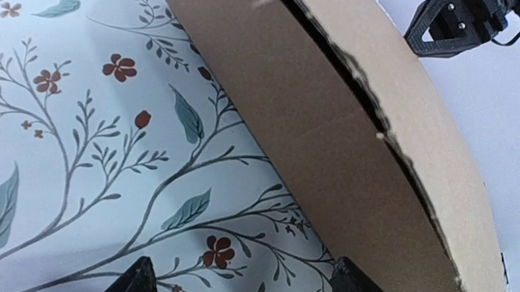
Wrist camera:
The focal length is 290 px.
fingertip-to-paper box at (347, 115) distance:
68mm
